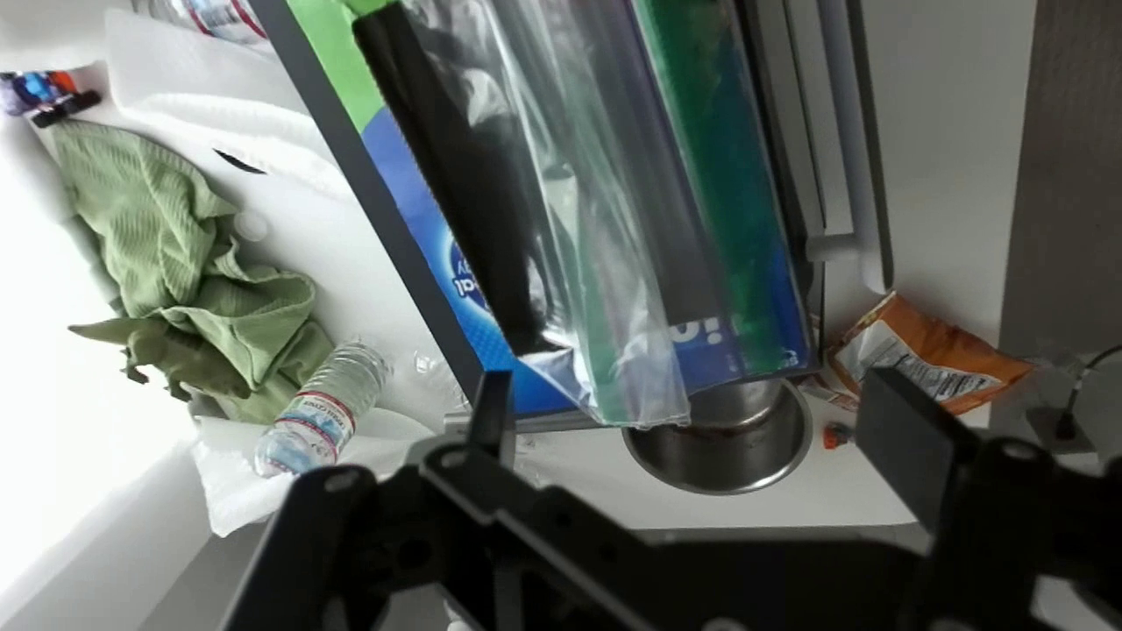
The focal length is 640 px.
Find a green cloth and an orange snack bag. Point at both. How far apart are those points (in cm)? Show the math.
Green cloth: pixel (185, 237), depth ≈ 56.0 cm
Orange snack bag: pixel (939, 356), depth ≈ 49.4 cm
Gap across the image ≈ 62.5 cm
Depth gap = 56.0 − 49.4 = 6.6 cm
Distance = √(gap across the image² + depth gap²) = √(62.5² + 6.6²) = 62.8 cm
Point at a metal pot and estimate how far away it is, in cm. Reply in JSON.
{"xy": [728, 448], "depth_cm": 57.1}
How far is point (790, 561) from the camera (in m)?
0.09
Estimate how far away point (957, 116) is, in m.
0.43
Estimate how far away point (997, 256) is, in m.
0.48
